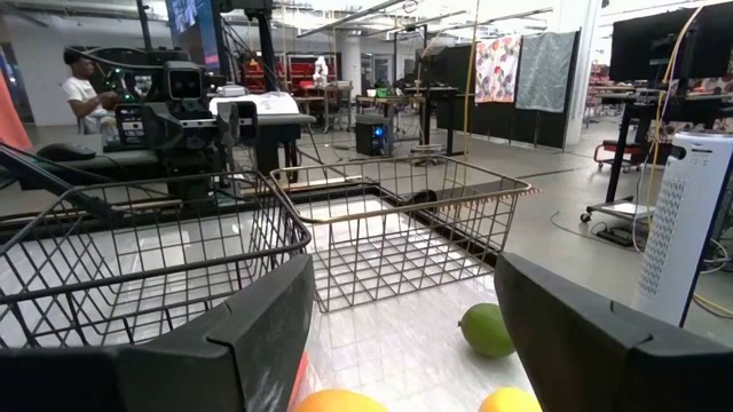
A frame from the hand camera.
the lime at column 488, row 331 target offset from the jaw tips (meters): right by 0.096 / down by 0.163 / forward by 0.175
